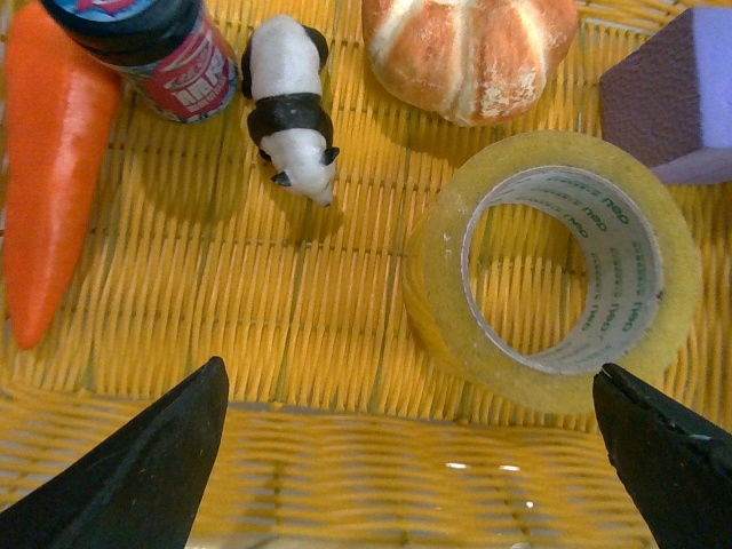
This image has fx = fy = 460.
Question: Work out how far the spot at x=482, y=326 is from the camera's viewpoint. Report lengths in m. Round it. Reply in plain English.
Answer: Maybe 0.17 m.

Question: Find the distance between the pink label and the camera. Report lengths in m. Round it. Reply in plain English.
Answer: Looks like 0.18 m.

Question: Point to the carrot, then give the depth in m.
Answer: x=52, y=173, 0.18 m

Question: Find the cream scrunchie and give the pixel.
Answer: I can't spot any cream scrunchie.

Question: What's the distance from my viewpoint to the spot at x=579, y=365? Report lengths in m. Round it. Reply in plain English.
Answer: The camera is 0.17 m from the spot at x=579, y=365.

